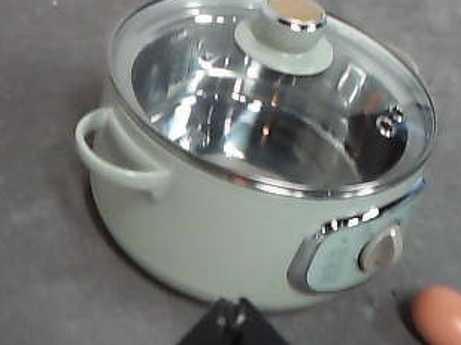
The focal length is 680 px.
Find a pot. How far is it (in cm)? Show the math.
Location: (237, 221)
Edge pixels: (106, 91), (409, 209)
Apparent size = sqrt((409 - 106)^2 + (209 - 91)^2) = 325 px
True size: about 21.1 cm
Depth = focal length * true size / apparent size = 680 * 21.1 / 325 = 44.1 cm
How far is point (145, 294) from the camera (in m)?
0.492
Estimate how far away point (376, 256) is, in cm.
44.9
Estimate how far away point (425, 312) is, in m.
0.502
